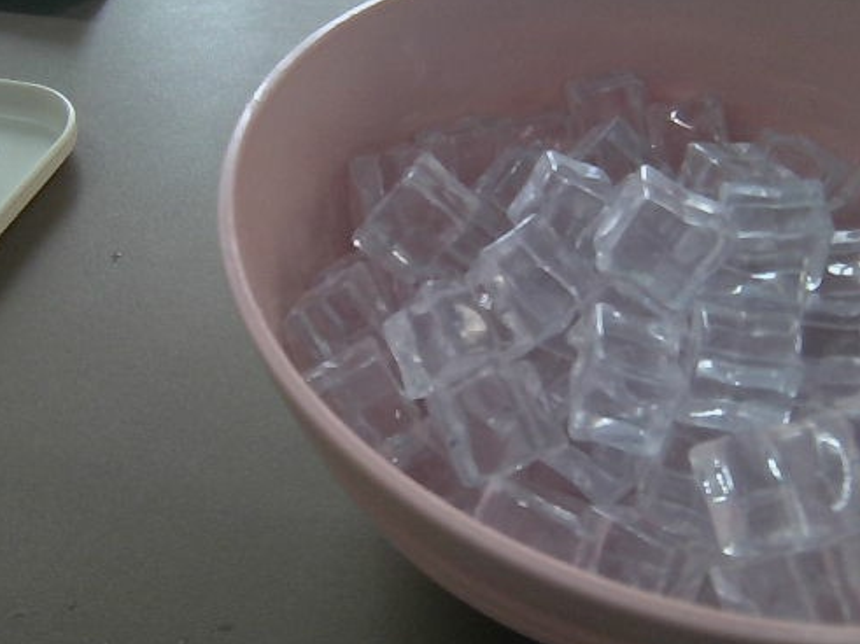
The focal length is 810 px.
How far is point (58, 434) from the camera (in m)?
0.241
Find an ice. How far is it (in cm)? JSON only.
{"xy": [662, 237], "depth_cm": 19.3}
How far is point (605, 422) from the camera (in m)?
0.172
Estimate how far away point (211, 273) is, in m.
0.286
